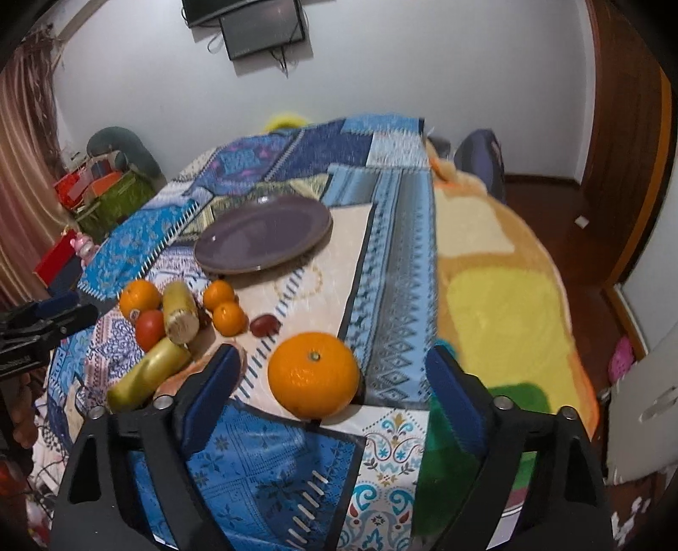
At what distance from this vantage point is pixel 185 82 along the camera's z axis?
0.978m

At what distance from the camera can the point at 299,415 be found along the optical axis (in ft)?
0.556

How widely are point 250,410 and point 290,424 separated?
0.036 meters

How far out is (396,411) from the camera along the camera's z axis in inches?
7.01

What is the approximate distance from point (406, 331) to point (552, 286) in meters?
0.219

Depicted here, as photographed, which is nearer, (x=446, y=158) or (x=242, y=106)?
(x=446, y=158)

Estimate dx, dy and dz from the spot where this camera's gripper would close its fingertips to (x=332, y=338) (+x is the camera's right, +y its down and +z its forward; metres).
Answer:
(-0.001, 0.006, 0.062)

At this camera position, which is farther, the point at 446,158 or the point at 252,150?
the point at 446,158

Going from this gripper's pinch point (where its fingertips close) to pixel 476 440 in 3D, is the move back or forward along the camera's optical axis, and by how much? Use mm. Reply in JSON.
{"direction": "back", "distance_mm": 72}

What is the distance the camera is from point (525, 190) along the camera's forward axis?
1.350 m

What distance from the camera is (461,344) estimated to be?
200mm

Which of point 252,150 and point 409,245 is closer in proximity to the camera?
point 409,245

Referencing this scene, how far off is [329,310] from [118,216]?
158.3 cm

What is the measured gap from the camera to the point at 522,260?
255 millimetres

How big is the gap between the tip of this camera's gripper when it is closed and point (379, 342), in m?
0.099

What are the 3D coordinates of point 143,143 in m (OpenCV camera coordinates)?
(-1.233, -0.899, 1.204)

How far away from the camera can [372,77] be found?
1.025 metres

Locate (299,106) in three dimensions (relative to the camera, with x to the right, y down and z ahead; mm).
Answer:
(-168, -925, 1159)

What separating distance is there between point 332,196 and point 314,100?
1.082 m

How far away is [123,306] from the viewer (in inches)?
10.26

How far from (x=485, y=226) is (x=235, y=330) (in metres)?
0.324

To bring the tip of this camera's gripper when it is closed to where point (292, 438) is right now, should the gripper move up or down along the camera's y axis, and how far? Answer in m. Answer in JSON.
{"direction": "down", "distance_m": 0.081}

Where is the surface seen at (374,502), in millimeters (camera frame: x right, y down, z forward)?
(29, 149, 128)

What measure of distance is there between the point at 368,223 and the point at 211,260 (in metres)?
0.211

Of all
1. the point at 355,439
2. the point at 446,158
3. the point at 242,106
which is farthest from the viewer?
the point at 242,106

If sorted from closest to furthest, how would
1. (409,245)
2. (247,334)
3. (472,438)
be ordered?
(472,438) < (247,334) < (409,245)

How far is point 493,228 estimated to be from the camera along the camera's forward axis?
294mm
